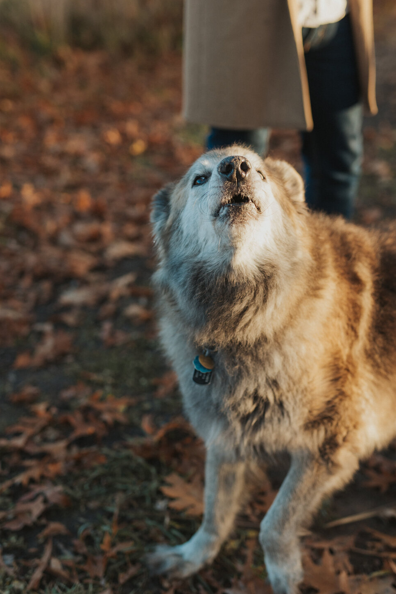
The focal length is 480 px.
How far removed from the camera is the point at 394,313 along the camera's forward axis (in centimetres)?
221

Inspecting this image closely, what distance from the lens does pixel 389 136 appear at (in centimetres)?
699

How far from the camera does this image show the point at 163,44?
31.5ft

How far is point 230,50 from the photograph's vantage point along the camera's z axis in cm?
261

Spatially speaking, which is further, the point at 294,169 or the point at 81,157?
the point at 81,157

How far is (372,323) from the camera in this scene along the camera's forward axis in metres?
2.20

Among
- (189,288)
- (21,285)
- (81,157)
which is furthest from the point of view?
(81,157)

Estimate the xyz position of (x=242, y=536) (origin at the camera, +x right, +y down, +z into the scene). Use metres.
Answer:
(0.23, 1.27, 2.53)

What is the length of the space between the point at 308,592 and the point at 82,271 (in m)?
3.15

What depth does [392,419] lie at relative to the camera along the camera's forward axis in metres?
2.38

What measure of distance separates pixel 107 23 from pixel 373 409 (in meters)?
9.38

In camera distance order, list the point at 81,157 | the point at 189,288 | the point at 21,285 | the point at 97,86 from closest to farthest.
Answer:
the point at 189,288
the point at 21,285
the point at 81,157
the point at 97,86

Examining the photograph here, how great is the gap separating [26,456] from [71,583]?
0.87 metres

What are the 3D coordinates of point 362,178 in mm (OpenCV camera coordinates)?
(2071, -1492, 6087)

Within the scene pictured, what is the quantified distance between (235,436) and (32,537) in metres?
1.29

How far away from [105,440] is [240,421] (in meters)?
1.32

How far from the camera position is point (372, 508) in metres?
2.67

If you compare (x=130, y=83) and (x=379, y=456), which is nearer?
(x=379, y=456)

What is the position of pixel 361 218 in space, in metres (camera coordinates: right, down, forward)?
(1.78, -0.85, 5.24)

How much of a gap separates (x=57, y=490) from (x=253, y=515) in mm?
1092

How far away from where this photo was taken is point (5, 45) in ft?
27.5

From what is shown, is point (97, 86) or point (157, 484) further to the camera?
point (97, 86)

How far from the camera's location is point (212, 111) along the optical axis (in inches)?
108
